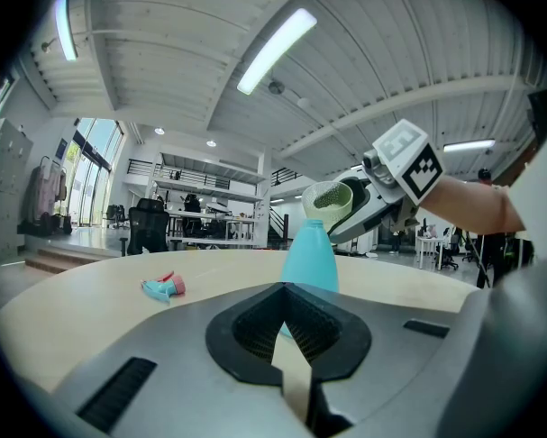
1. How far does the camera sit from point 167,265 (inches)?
13.5in
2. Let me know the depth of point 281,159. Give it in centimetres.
345.6cm
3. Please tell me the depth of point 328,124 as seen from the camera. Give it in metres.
2.129m
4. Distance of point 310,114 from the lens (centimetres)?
202.5cm
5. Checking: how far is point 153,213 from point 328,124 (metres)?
3.141m
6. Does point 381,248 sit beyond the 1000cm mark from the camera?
No
